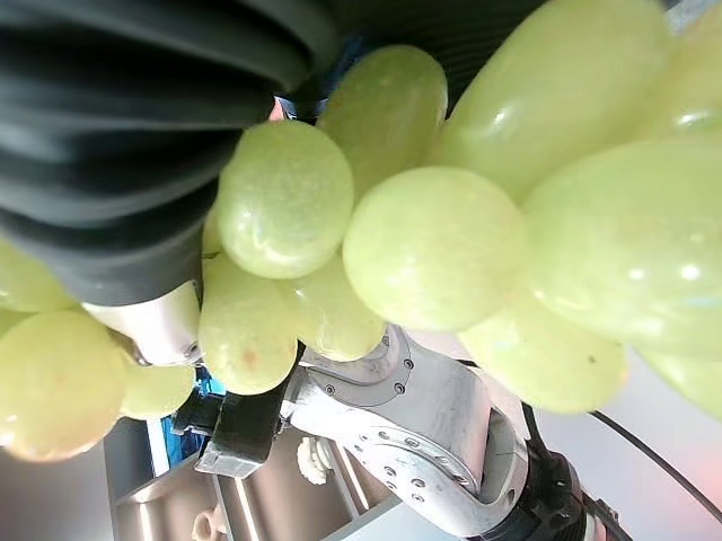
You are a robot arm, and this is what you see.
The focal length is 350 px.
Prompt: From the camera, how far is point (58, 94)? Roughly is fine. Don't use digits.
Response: Four centimetres.

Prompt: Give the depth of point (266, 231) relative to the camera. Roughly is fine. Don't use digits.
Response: Six centimetres.

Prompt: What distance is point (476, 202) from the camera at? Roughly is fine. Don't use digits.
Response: Six centimetres.

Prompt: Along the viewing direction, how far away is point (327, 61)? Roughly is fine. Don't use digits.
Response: Six centimetres.

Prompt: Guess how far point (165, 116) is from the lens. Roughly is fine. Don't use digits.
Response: Four centimetres.

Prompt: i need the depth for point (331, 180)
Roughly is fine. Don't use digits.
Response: Six centimetres.

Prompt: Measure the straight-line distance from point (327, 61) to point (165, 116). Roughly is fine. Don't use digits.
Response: Three centimetres.

